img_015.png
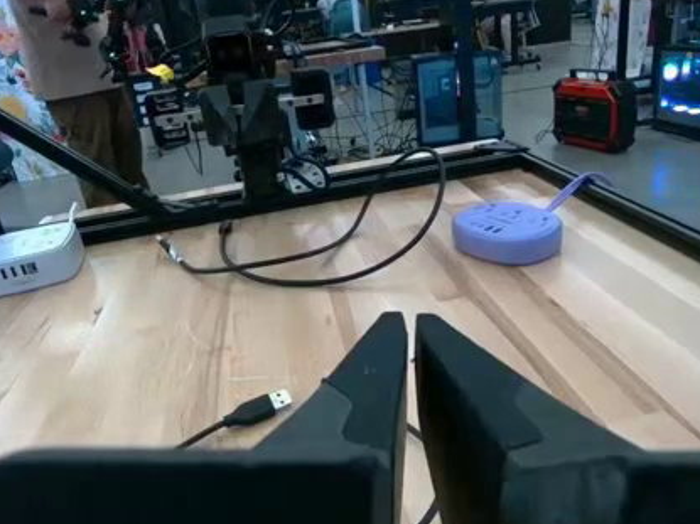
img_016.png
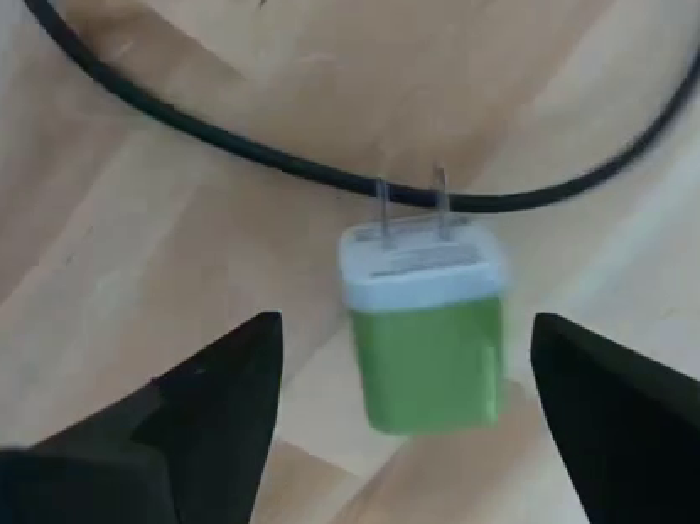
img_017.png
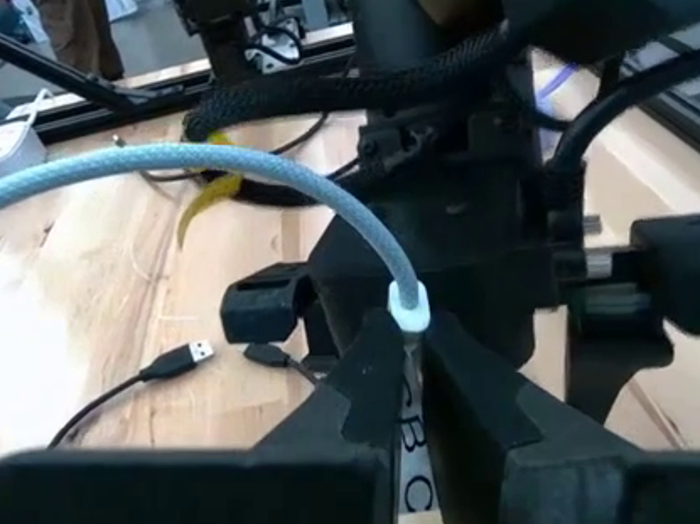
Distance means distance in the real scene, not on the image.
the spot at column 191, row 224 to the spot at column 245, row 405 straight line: 0.21 meters.
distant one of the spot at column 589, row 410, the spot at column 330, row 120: The spot at column 330, row 120.
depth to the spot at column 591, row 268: 0.18 meters.
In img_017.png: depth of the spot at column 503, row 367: 0.08 meters.
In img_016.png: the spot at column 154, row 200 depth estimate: 0.12 meters.
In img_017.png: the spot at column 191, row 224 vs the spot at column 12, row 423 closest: The spot at column 12, row 423.
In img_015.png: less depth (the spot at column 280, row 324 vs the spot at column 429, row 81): The spot at column 280, row 324.
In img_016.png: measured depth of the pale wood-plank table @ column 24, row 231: 0.13 meters.
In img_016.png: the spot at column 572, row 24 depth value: 0.11 meters.
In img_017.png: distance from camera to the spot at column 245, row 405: 0.31 meters.
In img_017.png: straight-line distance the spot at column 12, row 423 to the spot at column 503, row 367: 0.35 meters.
